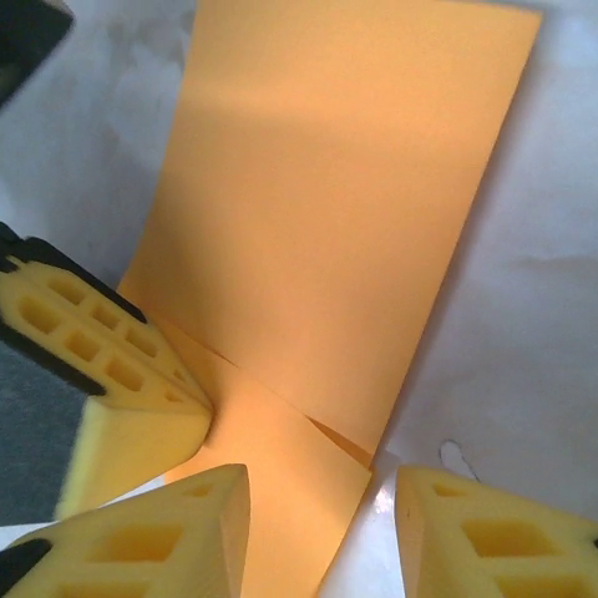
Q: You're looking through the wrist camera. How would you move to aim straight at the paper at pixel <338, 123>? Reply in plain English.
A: To line the gripper up with the paper at pixel <338, 123>, it should move 0.4 cm right and 6.0 cm up.
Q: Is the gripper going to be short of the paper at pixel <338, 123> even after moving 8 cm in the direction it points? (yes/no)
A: no
